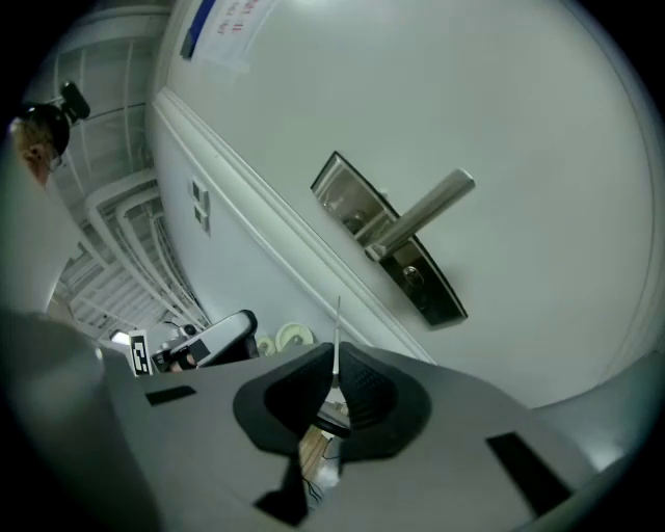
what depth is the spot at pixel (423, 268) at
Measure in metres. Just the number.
0.205

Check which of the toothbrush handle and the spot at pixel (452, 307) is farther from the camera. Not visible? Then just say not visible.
not visible

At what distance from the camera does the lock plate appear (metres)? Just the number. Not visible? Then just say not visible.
0.215

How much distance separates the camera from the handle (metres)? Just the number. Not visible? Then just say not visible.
0.121

